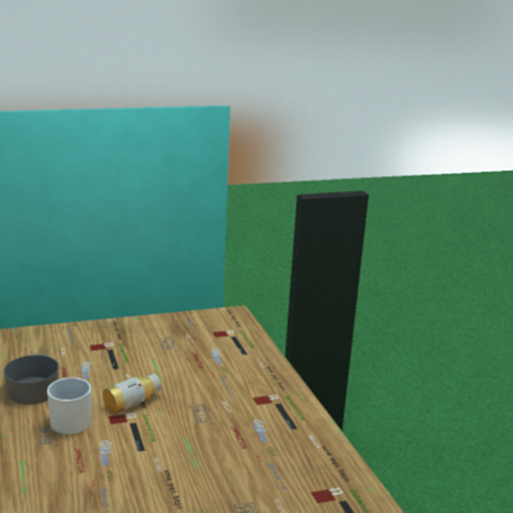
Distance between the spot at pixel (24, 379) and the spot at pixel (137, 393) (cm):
21.9
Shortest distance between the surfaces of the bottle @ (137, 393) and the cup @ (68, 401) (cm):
3.0
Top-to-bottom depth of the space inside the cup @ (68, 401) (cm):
5.2
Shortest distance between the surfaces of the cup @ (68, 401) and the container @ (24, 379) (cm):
3.9
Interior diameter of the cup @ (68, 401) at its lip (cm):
6.2
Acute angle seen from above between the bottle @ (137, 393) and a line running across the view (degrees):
44
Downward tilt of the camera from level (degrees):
21
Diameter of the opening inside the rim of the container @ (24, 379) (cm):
8.8
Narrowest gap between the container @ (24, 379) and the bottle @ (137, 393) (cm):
8.6
